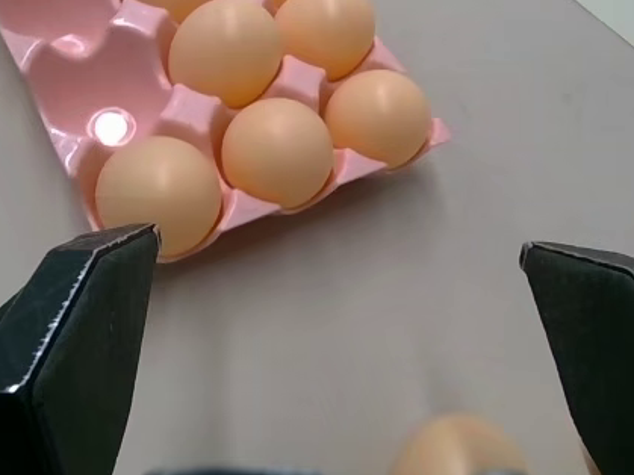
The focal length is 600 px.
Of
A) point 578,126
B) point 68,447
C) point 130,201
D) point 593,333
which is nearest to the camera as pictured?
point 68,447

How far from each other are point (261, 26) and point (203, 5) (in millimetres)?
25

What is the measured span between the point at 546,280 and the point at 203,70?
0.150m

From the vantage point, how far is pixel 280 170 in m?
0.194

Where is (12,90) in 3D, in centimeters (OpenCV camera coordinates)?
(-12.2, -5.9, 23.3)

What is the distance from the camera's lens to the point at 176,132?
202 millimetres

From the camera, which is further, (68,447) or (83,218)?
(83,218)

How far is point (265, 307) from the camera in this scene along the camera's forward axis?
202mm

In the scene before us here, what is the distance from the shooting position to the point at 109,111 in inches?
8.30

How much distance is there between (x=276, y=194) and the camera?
7.73 inches

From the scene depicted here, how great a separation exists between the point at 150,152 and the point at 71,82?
0.050 meters

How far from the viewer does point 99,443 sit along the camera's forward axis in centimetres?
7.1

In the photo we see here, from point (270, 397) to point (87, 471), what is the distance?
0.391 feet

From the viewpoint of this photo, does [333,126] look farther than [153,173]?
Yes

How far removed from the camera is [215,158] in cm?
20.3

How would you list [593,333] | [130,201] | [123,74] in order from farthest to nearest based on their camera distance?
[123,74]
[130,201]
[593,333]

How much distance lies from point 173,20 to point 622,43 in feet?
0.821

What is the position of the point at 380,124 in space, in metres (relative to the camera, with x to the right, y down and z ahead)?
(0.023, -0.041, 0.214)

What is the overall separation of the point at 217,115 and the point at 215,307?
6.7 cm

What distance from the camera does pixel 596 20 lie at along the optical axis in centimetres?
34.0

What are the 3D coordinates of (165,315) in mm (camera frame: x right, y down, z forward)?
(-49, 25, 194)

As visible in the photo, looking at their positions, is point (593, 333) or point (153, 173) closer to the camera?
point (593, 333)

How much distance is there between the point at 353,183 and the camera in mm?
241
